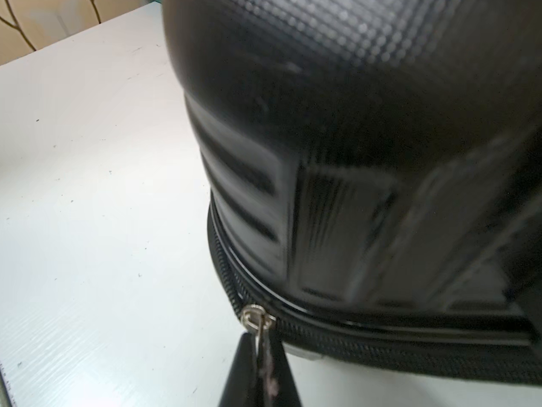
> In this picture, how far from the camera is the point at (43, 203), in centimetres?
Approximately 26.9 centimetres.
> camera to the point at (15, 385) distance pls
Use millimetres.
Around 186 millimetres.
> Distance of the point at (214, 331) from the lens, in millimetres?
Somewhere near 204 millimetres.
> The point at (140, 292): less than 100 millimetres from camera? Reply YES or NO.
NO.
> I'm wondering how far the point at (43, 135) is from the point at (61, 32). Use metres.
About 0.337 metres, straight-line.
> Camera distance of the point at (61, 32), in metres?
Close to 0.522 metres.
